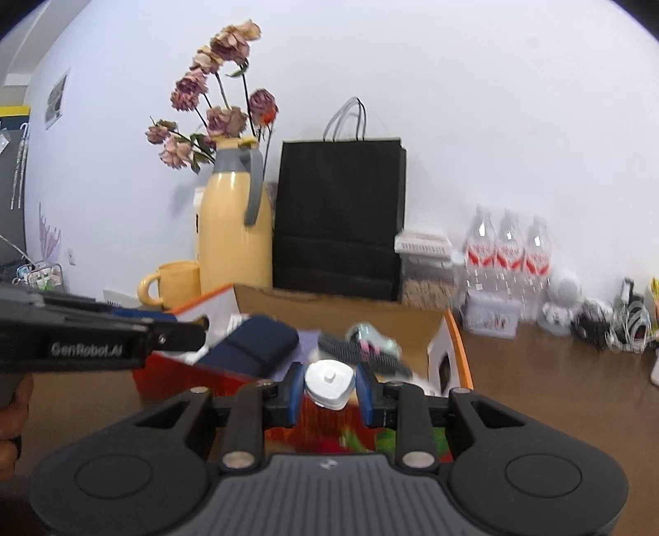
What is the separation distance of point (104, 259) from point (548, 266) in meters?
1.510

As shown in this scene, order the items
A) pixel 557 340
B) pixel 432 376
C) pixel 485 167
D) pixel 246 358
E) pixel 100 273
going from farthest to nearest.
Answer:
pixel 100 273
pixel 485 167
pixel 557 340
pixel 432 376
pixel 246 358

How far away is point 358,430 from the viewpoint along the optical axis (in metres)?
0.207

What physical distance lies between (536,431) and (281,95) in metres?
0.805

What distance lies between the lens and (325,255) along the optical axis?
592 millimetres

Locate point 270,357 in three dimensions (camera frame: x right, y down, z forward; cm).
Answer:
(-6.1, 6.2, 30.8)

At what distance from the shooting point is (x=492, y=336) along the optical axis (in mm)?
488

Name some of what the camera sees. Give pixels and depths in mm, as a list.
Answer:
- black comb (363, 353): 239 mm
- open orange-and-white box (457, 342): 294 mm
- dark blue case (251, 342): 315 mm
- white flip-top cap (330, 382): 135 mm

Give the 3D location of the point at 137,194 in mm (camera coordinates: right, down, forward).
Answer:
(-679, -362, 882)

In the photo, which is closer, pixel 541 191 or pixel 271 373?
pixel 271 373

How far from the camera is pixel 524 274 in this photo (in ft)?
1.708

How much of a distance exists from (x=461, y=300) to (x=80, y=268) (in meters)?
1.638

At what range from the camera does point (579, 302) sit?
0.491m

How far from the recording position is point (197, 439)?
70mm

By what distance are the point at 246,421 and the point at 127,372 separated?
1.141 feet

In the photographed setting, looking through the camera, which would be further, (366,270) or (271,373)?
(366,270)

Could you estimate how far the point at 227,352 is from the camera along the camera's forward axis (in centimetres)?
29.9

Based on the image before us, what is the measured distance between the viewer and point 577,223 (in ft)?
1.604
